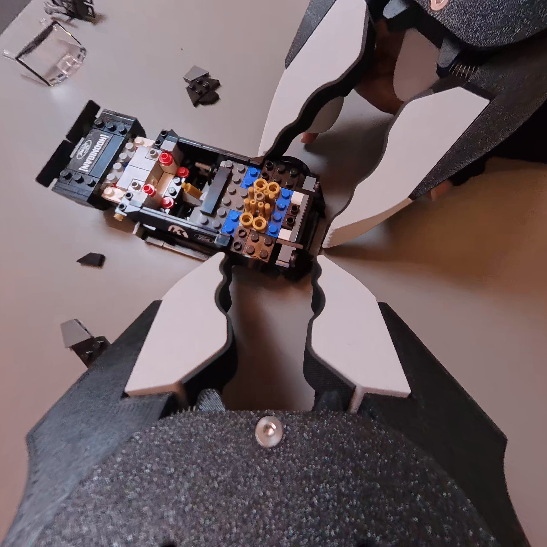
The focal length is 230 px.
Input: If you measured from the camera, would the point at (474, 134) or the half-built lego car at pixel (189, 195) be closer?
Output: the point at (474, 134)
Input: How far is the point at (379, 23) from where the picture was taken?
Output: 11.1 centimeters
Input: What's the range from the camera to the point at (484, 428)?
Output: 12.3 centimeters
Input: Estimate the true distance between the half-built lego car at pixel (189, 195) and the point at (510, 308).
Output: 21.7 centimeters
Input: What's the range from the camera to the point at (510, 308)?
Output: 14.6 centimeters
